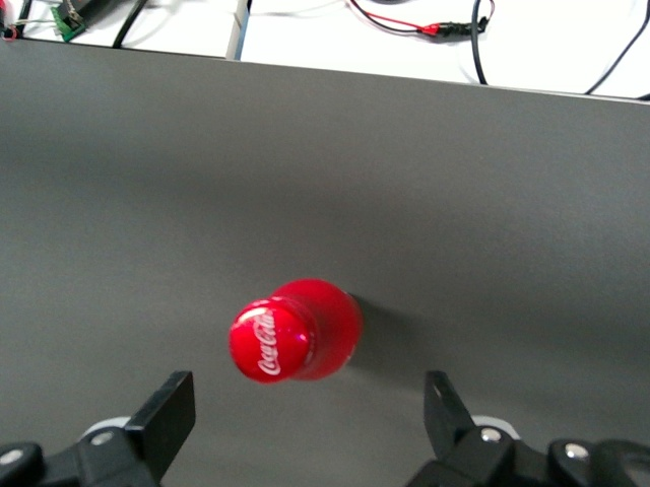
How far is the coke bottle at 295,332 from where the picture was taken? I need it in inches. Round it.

~5 inches

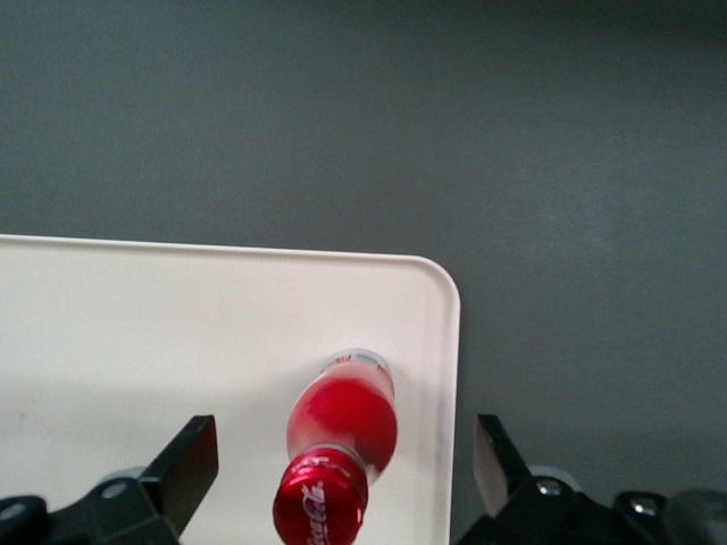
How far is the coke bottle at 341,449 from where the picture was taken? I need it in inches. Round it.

~6 inches

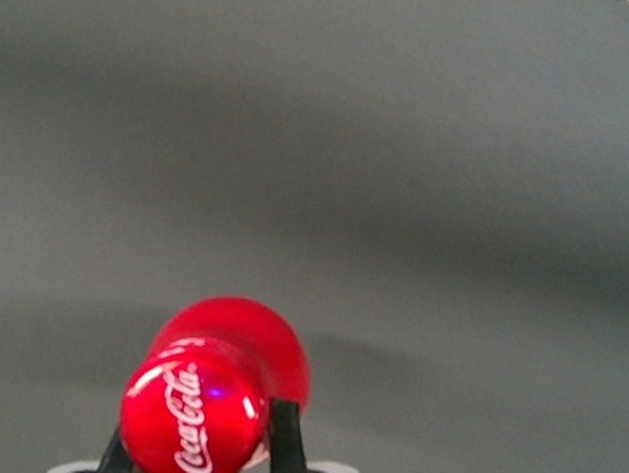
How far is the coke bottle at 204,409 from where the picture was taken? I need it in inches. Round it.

~4 inches

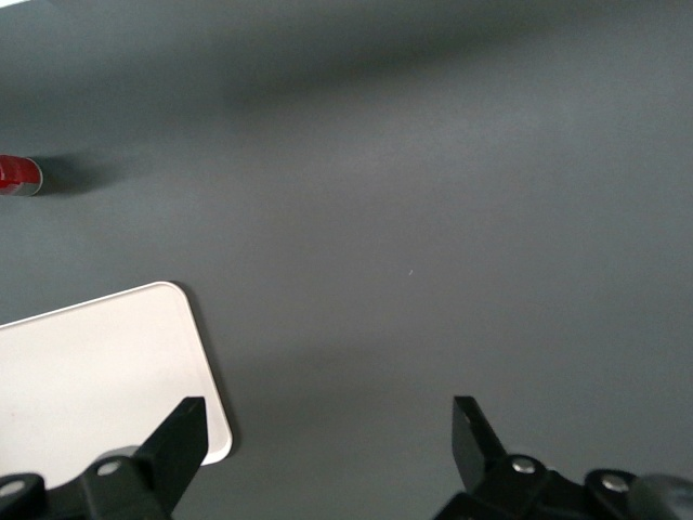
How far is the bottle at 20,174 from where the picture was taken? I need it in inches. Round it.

~21 inches

